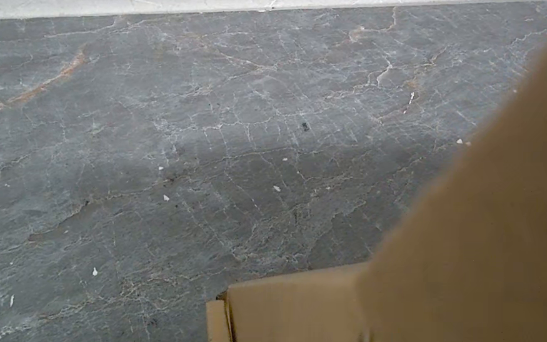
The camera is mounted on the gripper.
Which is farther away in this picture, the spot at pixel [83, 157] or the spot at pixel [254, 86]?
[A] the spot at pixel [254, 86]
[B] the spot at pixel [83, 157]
[A]

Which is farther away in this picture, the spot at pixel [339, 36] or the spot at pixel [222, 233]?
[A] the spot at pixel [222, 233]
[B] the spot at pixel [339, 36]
[B]

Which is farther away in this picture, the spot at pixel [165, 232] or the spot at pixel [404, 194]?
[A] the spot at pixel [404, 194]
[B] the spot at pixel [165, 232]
[A]

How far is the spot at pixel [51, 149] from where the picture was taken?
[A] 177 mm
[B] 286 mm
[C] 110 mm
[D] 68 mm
[B]

